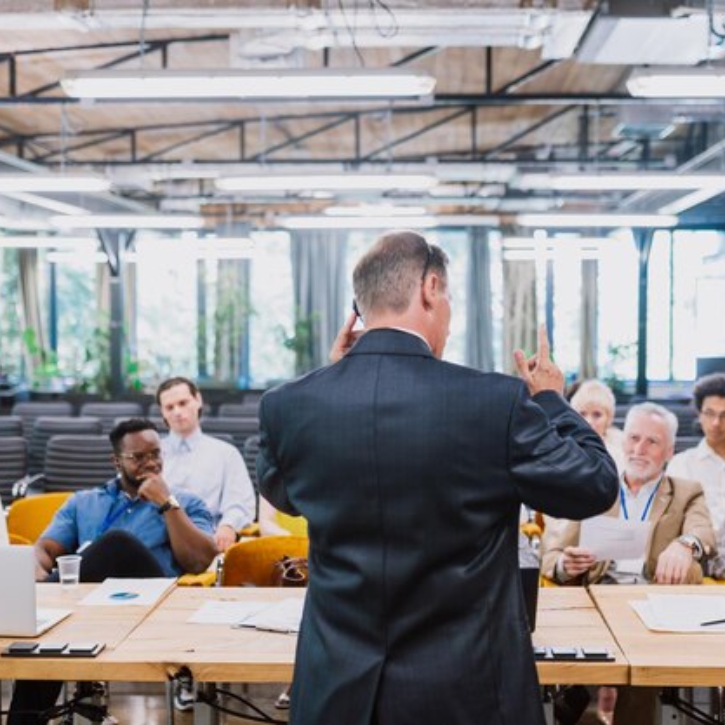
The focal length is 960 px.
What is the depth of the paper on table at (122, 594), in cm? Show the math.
Endpoints: (80, 604), (175, 581)
True size ≈ 30.0 cm
Size in pixels = sqrt((175 - 80)^2 + (604 - 581)^2) = 98 px
Depth = focal length * true size / size in pixels = 960 * 30.0 / 98 = 293.9 cm
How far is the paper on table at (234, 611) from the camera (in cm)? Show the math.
Endpoints: (189, 621), (270, 602)
True size ≈ 23.7 cm
Size in pixels = sqrt((270 - 189)^2 + (621 - 602)^2) = 83 px
Depth = focal length * true size / size in pixels = 960 * 23.7 / 83 = 274.1 cm
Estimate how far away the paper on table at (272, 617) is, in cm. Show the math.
Endpoints: (239, 624), (300, 627)
True size ≈ 16.6 cm
Size in pixels = sqrt((300 - 239)^2 + (627 - 624)^2) = 61 px
Depth = focal length * true size / size in pixels = 960 * 16.6 / 61 = 261.2 cm
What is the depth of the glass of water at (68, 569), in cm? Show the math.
Endpoints: (68, 554), (68, 585)
True size ≈ 9.4 cm
Size in pixels = 585 - 554 = 31 px
Depth = focal length * true size / size in pixels = 960 * 9.4 / 31 = 291.1 cm
